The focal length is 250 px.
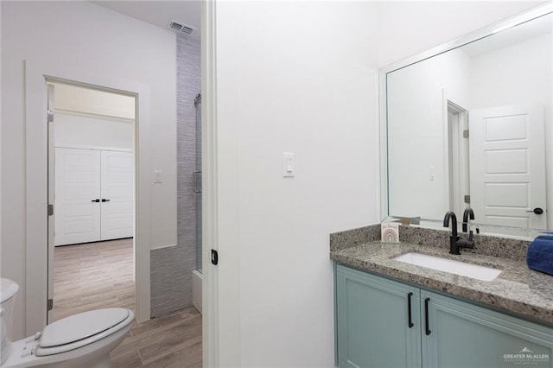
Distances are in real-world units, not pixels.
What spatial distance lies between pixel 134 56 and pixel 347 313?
2606mm

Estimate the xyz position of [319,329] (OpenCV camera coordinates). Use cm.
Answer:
(22, 76, 129)

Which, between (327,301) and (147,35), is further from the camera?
(147,35)

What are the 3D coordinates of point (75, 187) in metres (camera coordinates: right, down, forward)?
(-4.06, 0.06, 4.98)

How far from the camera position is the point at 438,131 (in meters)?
1.48

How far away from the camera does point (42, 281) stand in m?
1.79

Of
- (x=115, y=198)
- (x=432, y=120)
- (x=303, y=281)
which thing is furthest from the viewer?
(x=115, y=198)

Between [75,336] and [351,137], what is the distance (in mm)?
1808

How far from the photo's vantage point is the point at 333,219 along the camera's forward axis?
1352mm

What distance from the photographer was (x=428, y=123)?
1.53 metres

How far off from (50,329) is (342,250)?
1606 millimetres

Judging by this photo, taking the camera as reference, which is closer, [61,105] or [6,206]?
[6,206]

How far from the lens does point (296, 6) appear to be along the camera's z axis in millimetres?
1223

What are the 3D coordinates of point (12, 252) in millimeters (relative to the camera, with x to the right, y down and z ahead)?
(-1823, 475, 1703)

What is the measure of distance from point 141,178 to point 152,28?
4.57 feet

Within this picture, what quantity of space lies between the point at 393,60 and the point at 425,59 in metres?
0.19

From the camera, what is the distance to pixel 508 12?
46.0 inches

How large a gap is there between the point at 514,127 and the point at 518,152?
124 mm

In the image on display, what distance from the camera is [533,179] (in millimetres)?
1143

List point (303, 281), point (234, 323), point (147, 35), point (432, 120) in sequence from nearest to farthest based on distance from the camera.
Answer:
point (234, 323)
point (303, 281)
point (432, 120)
point (147, 35)

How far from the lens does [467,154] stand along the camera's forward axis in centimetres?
136

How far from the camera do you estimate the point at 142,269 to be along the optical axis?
7.17 feet

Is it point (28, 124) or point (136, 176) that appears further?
point (136, 176)
